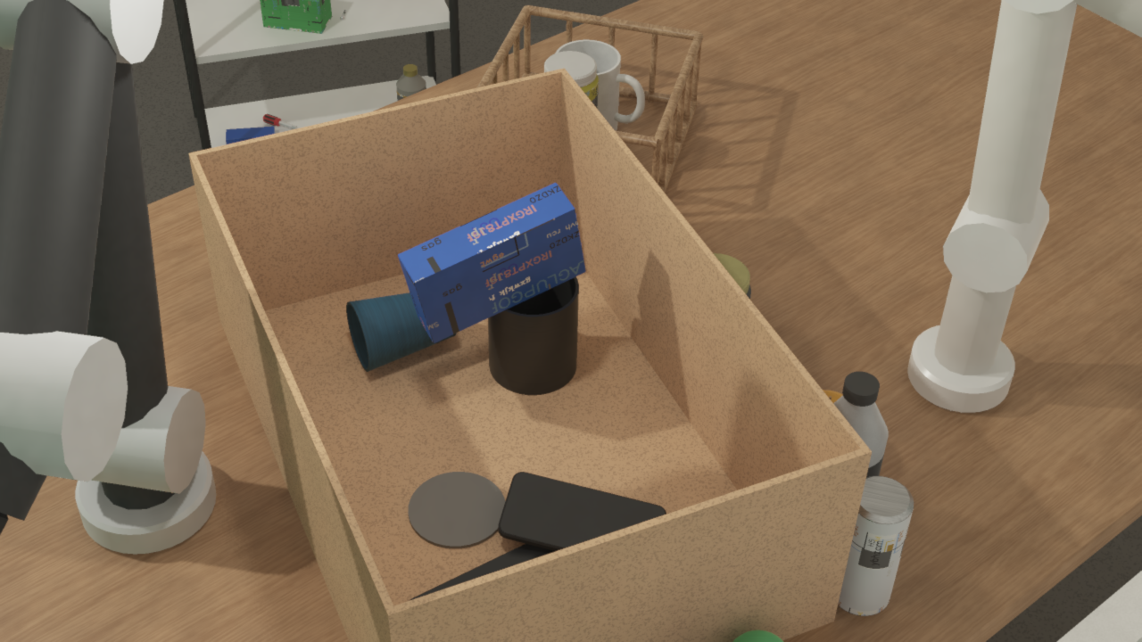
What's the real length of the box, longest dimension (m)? 0.17m.
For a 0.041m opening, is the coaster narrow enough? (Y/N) N.
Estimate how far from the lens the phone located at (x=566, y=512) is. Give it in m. 1.38m.
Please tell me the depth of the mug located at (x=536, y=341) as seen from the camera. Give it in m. 1.47m.
